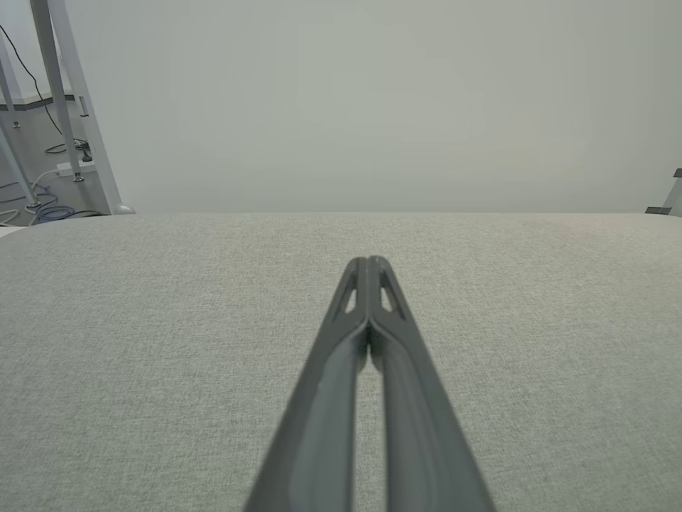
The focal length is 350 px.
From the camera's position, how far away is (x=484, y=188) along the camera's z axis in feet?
2.338

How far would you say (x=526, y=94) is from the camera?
604mm

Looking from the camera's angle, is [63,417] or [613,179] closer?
[63,417]

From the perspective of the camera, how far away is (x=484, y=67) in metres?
0.579

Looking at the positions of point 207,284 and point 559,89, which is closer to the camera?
point 207,284

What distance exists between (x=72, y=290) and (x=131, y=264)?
55 millimetres

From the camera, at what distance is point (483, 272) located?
35.8 cm

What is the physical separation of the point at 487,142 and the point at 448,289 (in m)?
0.449

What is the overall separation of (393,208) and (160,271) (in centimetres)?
50.2

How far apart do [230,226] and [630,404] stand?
0.424 meters

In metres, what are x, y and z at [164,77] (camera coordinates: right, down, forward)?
(-0.304, -0.308, 0.593)

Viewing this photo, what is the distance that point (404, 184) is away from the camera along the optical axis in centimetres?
70.7

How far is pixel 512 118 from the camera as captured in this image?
2.065 ft

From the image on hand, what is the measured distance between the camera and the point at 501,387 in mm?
245

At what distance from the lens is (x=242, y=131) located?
646 millimetres

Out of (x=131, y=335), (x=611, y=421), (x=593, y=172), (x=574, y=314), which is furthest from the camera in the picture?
(x=593, y=172)

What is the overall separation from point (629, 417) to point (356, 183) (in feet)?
1.866

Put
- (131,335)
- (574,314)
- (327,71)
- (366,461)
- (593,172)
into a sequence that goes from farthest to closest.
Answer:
(593,172)
(327,71)
(574,314)
(131,335)
(366,461)

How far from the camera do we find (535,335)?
286 millimetres

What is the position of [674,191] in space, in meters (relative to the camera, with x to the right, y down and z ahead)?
(0.741, -0.142, 0.713)

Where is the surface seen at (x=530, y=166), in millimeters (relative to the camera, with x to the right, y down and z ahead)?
(387, -183, 684)

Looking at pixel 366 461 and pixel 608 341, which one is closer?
pixel 366 461

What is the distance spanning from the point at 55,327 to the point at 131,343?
71 millimetres
